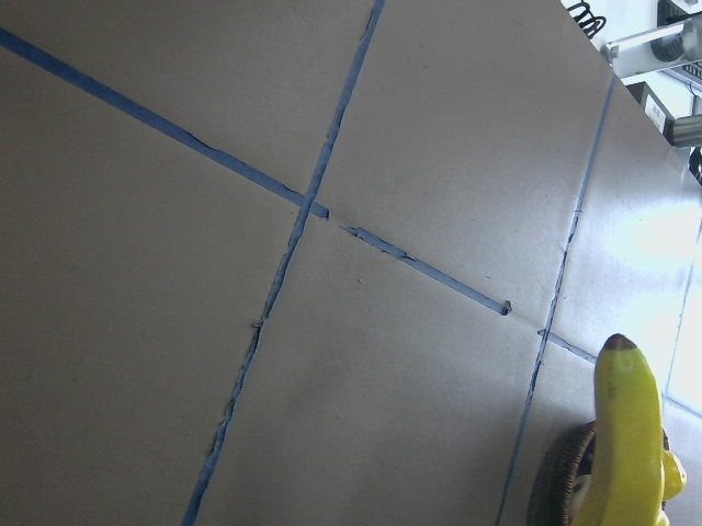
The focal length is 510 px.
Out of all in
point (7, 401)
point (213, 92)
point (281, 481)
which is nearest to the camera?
point (7, 401)

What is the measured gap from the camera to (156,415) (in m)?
0.367

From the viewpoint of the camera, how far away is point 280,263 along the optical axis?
423 mm

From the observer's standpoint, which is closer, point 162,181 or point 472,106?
point 162,181

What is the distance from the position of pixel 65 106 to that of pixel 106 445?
0.227 metres

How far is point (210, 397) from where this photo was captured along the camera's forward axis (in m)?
0.391

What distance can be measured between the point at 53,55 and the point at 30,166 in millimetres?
72

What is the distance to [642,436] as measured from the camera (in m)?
0.321

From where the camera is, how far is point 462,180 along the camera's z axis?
0.553m

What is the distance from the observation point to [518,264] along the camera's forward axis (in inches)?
24.39

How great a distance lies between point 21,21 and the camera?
0.310 meters

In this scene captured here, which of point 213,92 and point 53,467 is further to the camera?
point 213,92

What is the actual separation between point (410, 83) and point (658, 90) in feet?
2.613

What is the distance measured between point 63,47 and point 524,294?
0.531 m

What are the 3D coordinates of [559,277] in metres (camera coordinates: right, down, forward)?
(0.276, 0.016, 0.676)

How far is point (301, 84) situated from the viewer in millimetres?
429

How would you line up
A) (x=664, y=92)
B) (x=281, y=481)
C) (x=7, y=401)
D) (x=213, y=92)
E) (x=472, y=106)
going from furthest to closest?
1. (x=664, y=92)
2. (x=472, y=106)
3. (x=281, y=481)
4. (x=213, y=92)
5. (x=7, y=401)

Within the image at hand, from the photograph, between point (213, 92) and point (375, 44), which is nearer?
point (213, 92)

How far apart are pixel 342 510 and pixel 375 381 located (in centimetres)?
12.0

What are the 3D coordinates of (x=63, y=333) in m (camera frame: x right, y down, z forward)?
(-0.187, 0.044, 0.330)

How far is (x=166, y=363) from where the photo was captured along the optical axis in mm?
370

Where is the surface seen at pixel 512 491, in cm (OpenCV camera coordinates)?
(19.9, 28.0, 63.1)

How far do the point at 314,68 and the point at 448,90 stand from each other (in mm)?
166
